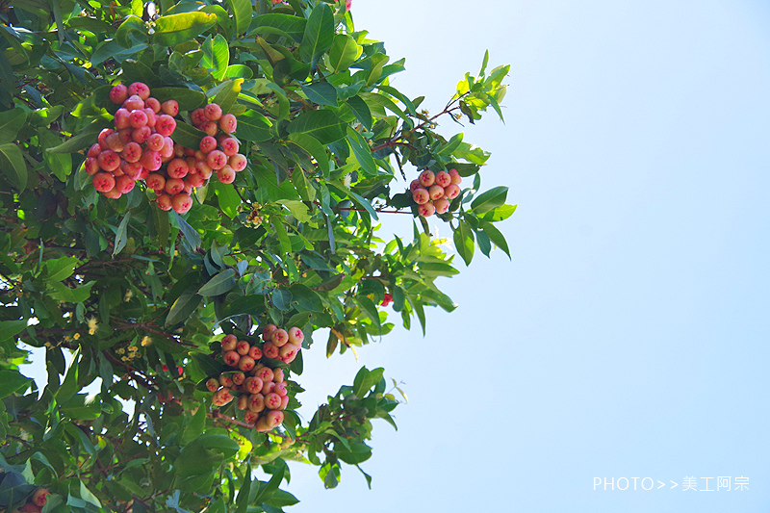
> how about the bunch of berries seen at (160, 151), is it farther than 3.3 feet from the camera
(Y/N)
Y
> So how far is the green leaf seen at (182, 27) from the bunch of berries seen at (160, 151)? Measure in feet.
~0.7 feet
> Does the camera see point (259, 383) at a greater distance than point (150, 52)? (Y/N)
Y
> Estimate the distance that separates point (191, 154) and point (119, 152). Measure in feet.
~0.4 feet
> Determine whether the green leaf seen at (182, 27) is positioned at a distance of less than 10 feet from the camera. (Y/N)
Y
> distance camera point (191, 154)
Measure in feet.
~5.2 feet
> How far is point (119, 152) from where the picture was taken? Measure in feet.
~5.0 feet
